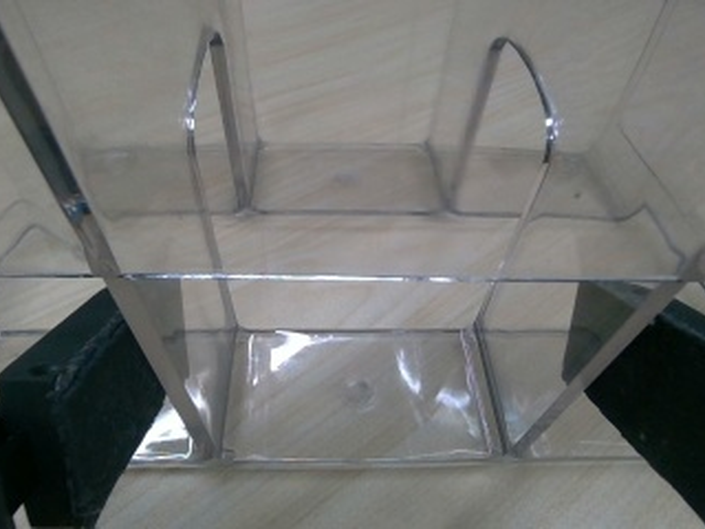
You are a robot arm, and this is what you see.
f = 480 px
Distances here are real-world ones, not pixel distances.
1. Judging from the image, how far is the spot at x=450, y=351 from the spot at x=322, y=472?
2.2 inches.
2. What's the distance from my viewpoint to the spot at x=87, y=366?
2.4 inches.
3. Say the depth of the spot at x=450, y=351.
6.2 inches.
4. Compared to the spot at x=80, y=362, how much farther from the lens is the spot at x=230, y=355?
3.4 inches.
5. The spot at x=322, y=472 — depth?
5.1 inches.
